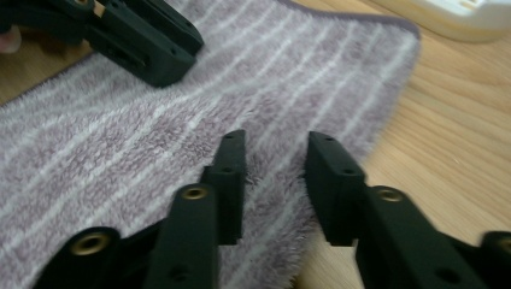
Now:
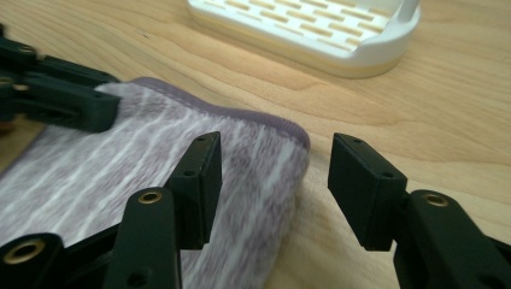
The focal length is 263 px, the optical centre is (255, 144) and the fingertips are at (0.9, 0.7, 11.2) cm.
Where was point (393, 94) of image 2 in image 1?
[497, 61]
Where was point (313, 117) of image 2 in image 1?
[419, 65]
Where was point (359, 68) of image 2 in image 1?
[472, 29]
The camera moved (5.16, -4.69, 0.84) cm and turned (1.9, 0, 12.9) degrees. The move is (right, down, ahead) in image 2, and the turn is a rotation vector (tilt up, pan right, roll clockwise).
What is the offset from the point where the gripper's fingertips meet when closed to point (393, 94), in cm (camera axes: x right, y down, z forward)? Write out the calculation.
Same point in image 1: (497, 61)
Lens distortion: small
Without the rotation = (497, 61) rotated by (-1.9, 0, -12.9) degrees = (470, 19)
Parallax in x = 470 - 393 = 77 px
Pixels from centre = 470 - 255 = 215 px
Depth = (focal length * move right - pixels from centre * move ahead) / parallax = (263 * 5.16 - 215 * 0.84) / 77 = (1357.08 - 180.6) / 77 = 1176.48 / 77 = 15.3 cm
Right of the camera = (x - centre x) * depth / focal length = (393 - 255) * 15.3 / 263 = 8.0 cm
Down from the camera = (y - centre y) * depth / focal length = (94 - 144) * 15.3 / 263 = -2.9 cm
From the fingertips = (right, down, depth) - fingertips = (8.0, -2.9, 15.3) - (0.9, 0.7, 11.2) = (7.1, -3.6, 4.1) cm
Between the fingers? no
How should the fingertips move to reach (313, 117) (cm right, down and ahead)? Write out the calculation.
Same point in image 1: (419, 65)
Lens distortion: small
Without the rotation = (419, 65) rotated by (-1.9, 0, -12.9) degrees = (397, 40)
Parallax in x = 397 - 313 = 84 px
Pixels from centre = 397 - 255 = 142 px
Depth = (focal length * move right - pixels from centre * move ahead) / parallax = (263 * 5.16 - 142 * 0.84) / 84 = (1357.08 - 119.28) / 84 = 1237.8 / 84 = 14.7 cm
Right of the camera = (x - centre x) * depth / focal length = (313 - 255) * 14.7 / 263 = 3.2 cm
Down from the camera = (y - centre y) * depth / focal length = (117 - 144) * 14.7 / 263 = -1.5 cm
From the fingertips = (right, down, depth) - fingertips = (3.2, -1.5, 14.7) - (0.9, 0.7, 11.2) = (2.3, -2.2, 3.5) cm
Between the fingers? no
